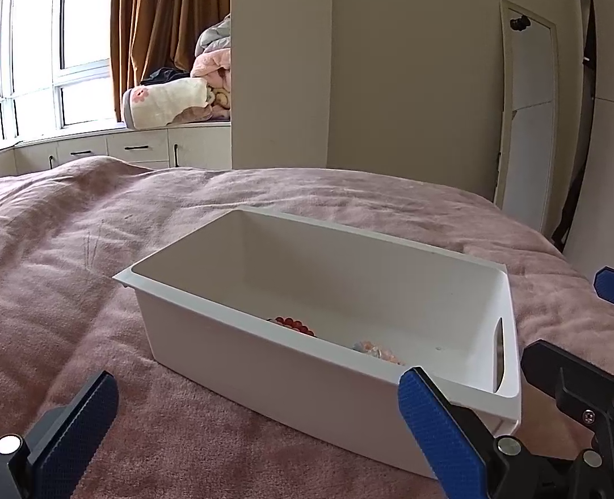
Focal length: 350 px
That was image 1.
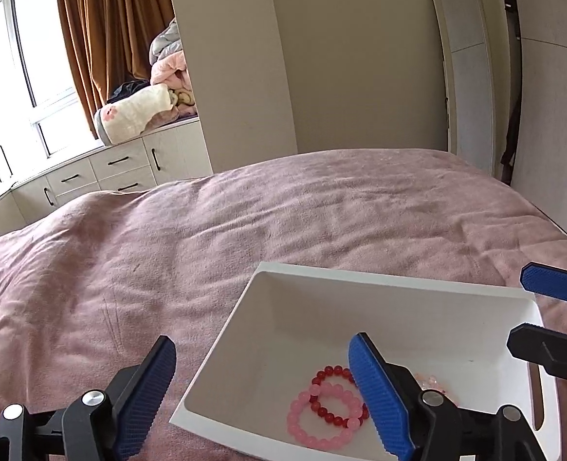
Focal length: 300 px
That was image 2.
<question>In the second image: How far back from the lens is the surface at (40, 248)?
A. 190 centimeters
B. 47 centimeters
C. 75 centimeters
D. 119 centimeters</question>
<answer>B.</answer>
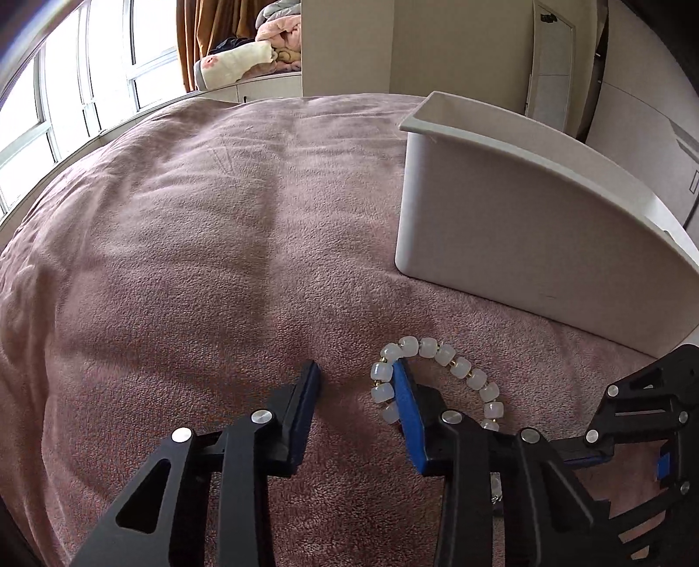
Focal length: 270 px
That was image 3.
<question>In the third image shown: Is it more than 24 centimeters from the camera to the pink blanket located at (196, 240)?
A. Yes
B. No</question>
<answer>B.</answer>
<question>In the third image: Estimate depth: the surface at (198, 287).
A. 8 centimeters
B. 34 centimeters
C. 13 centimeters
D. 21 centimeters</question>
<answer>C.</answer>
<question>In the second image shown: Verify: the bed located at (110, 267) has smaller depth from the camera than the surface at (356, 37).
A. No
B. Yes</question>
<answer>B.</answer>
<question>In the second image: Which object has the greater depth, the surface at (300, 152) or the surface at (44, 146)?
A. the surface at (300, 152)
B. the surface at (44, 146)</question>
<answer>B.</answer>
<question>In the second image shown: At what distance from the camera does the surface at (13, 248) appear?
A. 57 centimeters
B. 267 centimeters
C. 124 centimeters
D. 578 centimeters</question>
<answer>A.</answer>
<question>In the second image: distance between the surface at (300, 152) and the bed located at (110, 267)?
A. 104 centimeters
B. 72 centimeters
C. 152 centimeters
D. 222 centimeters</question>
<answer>A.</answer>
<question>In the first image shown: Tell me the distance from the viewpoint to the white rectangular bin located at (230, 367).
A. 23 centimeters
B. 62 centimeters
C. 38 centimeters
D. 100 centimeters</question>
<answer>A.</answer>
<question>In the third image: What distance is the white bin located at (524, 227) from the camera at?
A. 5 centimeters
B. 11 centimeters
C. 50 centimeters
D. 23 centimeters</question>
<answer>B.</answer>
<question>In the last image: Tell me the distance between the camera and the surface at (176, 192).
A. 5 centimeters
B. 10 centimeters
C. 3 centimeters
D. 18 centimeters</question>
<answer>D.</answer>
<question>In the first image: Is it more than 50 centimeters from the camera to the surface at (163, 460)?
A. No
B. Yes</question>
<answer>A.</answer>
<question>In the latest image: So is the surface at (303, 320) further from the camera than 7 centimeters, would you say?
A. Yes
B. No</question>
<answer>A.</answer>
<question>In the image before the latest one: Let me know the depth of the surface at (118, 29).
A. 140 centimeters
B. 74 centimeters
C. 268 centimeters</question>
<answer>A.</answer>
